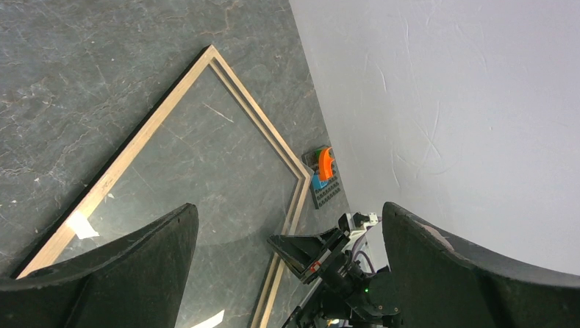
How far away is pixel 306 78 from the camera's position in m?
0.792

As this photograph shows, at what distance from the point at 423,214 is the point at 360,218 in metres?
0.347

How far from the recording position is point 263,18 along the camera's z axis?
0.678 metres

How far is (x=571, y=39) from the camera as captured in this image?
58.8 centimetres

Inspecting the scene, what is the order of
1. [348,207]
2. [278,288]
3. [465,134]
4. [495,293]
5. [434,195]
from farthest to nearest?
[348,207] > [434,195] > [465,134] > [278,288] > [495,293]

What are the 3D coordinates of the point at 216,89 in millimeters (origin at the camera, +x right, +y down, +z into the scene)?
(-121, -123, 524)

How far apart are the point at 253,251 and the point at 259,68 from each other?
355mm

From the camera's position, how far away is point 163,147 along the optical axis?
42.3 cm

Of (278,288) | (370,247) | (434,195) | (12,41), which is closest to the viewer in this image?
(12,41)

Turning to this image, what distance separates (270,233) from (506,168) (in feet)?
1.799

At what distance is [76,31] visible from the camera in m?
0.355

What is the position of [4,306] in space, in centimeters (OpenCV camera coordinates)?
(-4.5, 2.2, 4.9)

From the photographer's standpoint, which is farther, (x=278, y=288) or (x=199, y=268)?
(x=278, y=288)

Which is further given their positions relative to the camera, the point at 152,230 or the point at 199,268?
the point at 199,268

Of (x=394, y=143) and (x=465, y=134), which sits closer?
(x=465, y=134)

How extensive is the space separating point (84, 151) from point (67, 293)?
1.092ft

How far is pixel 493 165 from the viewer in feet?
2.344

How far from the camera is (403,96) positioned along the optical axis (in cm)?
76.1

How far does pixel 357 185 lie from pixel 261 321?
496 millimetres

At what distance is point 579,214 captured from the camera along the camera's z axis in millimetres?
664

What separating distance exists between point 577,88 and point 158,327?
80.5cm

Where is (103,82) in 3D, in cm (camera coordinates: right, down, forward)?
(-21.8, -9.5, 37.0)

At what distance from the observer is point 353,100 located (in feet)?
2.695
